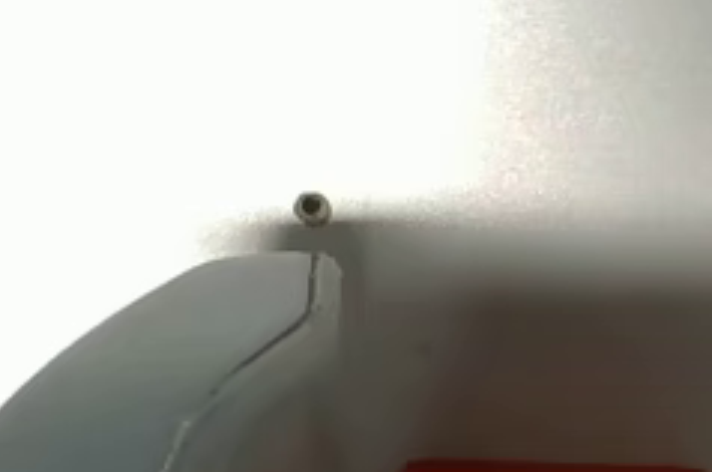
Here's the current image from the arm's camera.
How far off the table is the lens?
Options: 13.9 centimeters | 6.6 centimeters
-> 13.9 centimeters
